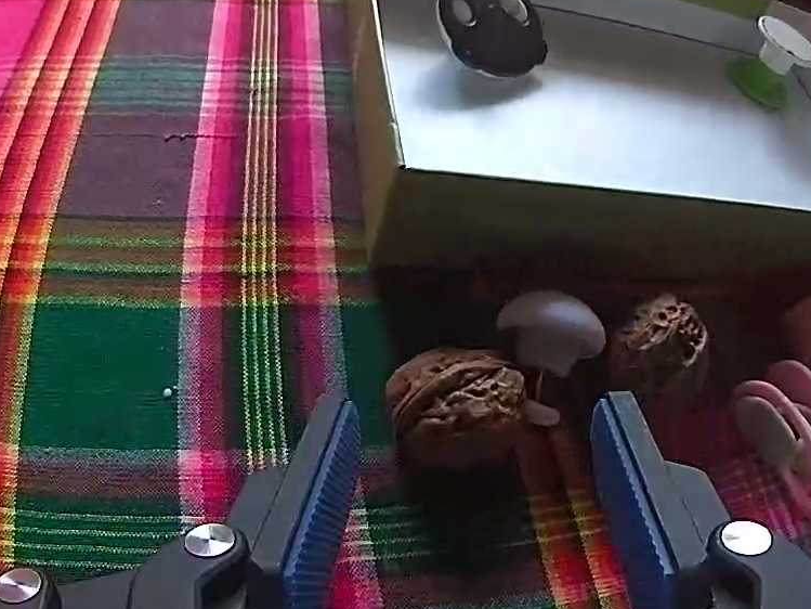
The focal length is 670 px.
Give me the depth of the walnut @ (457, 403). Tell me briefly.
The camera is separated from the walnut @ (457, 403) by 13.0 centimetres.
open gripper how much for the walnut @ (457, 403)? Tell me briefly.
The walnut @ (457, 403) measures 2.8 centimetres across.
